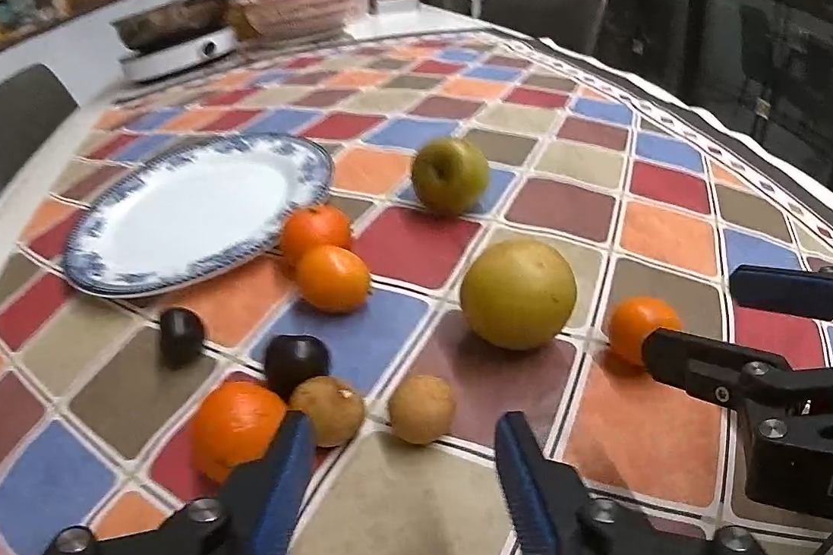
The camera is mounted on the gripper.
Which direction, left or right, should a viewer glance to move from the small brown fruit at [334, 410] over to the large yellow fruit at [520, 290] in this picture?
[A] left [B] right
[B]
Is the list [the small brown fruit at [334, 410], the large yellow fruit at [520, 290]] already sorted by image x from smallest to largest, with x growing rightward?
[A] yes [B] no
[A]
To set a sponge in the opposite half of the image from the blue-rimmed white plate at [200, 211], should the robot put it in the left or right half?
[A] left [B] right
[B]
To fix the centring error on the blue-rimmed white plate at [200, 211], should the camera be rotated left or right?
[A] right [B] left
[B]
